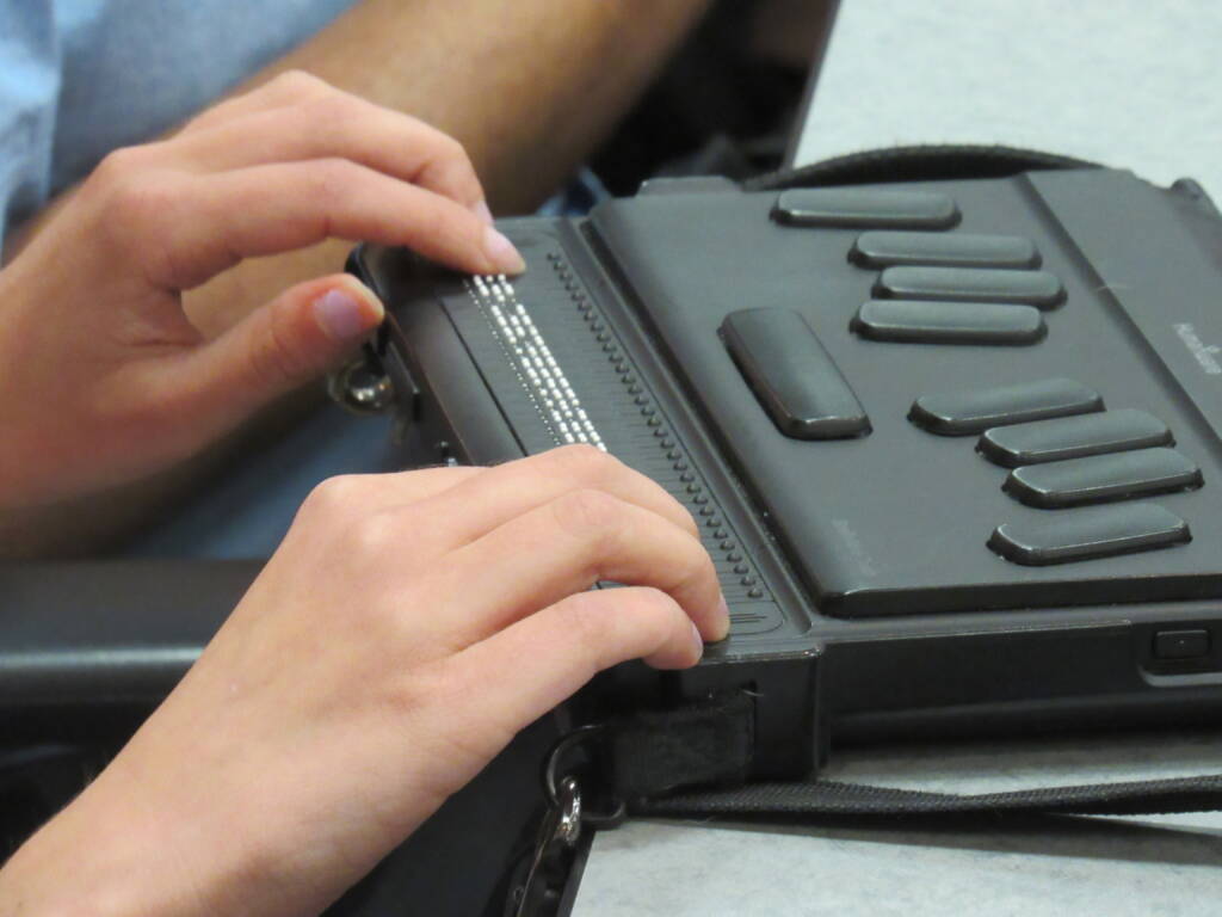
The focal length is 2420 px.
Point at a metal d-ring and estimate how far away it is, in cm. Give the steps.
Position in the image: (556, 781)
Edge pixels: (560, 739), (600, 826)
Span in the image = √((600 - 560)² + (826 - 739)²) = 96 px
True span ≈ 1.9 cm
Distance from the camera = focal length · true span / span in the image = 2420 · 1.9 / 96 = 47.9 cm
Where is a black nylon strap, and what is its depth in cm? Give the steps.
Position in the image: (914, 166)
Edge pixels: (744, 184), (1096, 164)
Span in the image = √((1096 - 744)² + (184 - 164)²) = 353 px
True span ≈ 8.9 cm
Distance from the camera = focal length · true span / span in the image = 2420 · 8.9 / 353 = 61.0 cm
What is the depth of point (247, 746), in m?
0.464
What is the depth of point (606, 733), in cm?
46.6
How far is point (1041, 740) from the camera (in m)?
0.494
